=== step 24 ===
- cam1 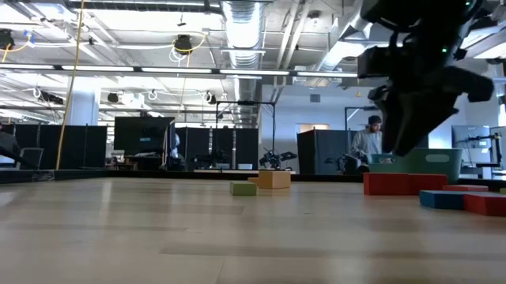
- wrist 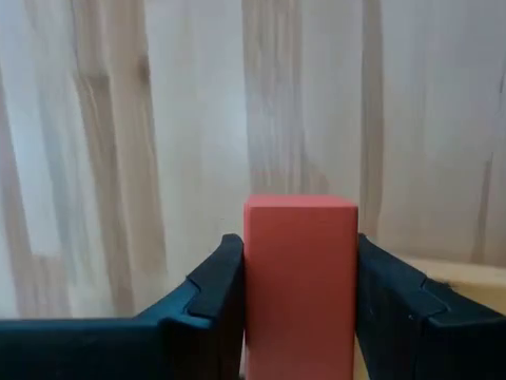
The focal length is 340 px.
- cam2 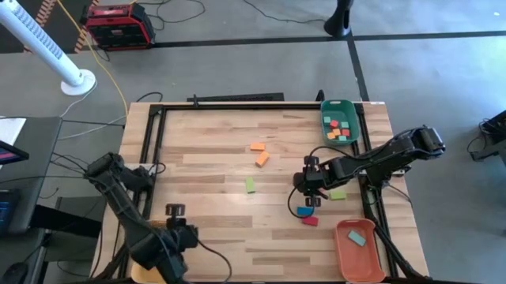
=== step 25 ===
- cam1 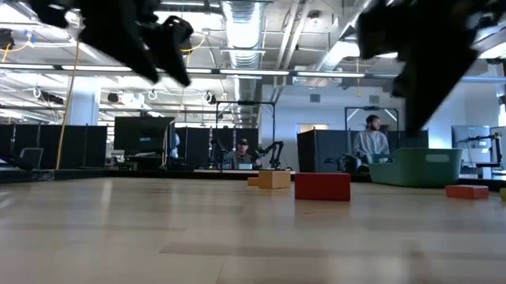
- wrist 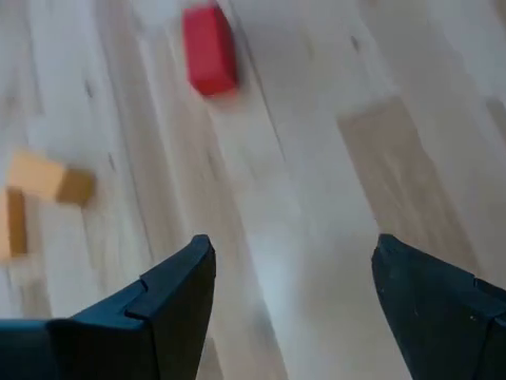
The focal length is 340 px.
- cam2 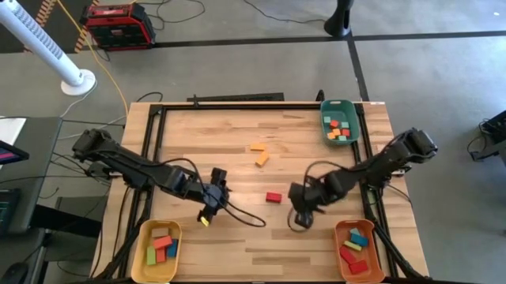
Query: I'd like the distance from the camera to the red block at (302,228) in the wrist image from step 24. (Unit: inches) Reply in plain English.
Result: Roughly 3.3 in from the viewpoint.
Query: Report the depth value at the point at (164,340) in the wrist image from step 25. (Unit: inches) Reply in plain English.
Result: That's 2.6 in.
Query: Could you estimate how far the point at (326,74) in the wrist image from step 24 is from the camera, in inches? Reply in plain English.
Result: It's 10.2 in away.
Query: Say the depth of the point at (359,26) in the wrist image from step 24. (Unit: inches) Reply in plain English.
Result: I'd say 9.6 in.
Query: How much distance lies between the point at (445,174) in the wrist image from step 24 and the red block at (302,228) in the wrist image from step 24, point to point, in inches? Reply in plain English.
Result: Best guess: 8.2 in.
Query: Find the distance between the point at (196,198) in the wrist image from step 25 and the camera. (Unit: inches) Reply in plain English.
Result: I'd say 10.3 in.
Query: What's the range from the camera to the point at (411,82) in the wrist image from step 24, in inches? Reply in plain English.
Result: Somewhere near 9.5 in.
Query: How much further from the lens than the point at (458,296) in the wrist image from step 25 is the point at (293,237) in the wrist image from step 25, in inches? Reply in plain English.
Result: Something like 6.7 in.
